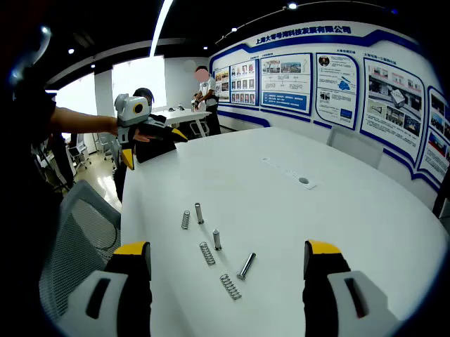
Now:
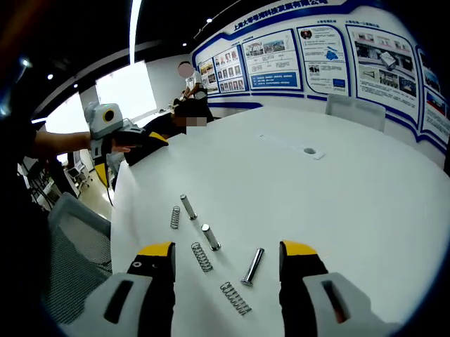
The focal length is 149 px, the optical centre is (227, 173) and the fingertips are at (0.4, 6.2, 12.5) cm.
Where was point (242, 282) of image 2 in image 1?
[237, 275]
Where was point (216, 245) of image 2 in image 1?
[219, 246]
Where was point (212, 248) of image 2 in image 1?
[215, 248]
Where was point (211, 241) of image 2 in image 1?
[217, 243]
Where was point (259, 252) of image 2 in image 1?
[252, 255]
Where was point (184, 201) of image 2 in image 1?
[197, 208]
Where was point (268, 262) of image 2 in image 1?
[257, 263]
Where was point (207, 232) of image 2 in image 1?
[216, 235]
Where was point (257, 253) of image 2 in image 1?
[250, 256]
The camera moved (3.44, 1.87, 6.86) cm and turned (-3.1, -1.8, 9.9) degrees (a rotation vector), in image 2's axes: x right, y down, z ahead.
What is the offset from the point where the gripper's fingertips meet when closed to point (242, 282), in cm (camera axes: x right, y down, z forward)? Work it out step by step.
Match in image 1: (237, 275)
Lens distortion: noticeable, but triangulation still works here
With the camera's turn undone = (237, 275) rotated by (3.1, 1.8, -9.9) degrees = (257, 261)
Disparity in y = 261 - 282 = -21 px
Pixels from centre = 261 - 173 = 88 px
Depth = (focal length * move down - pixels from centre * move ahead) / disparity = (149 * 1.87 - 88 * 6.86) / (-21) = (278.63 - 603.68) / (-21) = -325.05 / (-21) = 15.5 cm
Right of the camera: about 1.9 cm
Down from the camera: about 14.2 cm
Offset = (right, down, depth) - fingertips = (1.9, 14.2, 15.5) - (0.4, 6.2, 12.5) = (1.5, 8.0, 3.0) cm
Between the fingers? no
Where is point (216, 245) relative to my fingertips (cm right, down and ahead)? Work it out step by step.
Match in image 1: (219, 246)
Lens distortion: too large to triangulate
Estimated depth: about 20.9 cm
Right of the camera: about -1.7 cm
Down from the camera: about 11.0 cm
Offset = (right, down, depth) - fingertips = (-1.7, 11.0, 20.9) - (0.4, 6.2, 12.5) = (-2.1, 4.8, 8.4) cm
Between the fingers? no
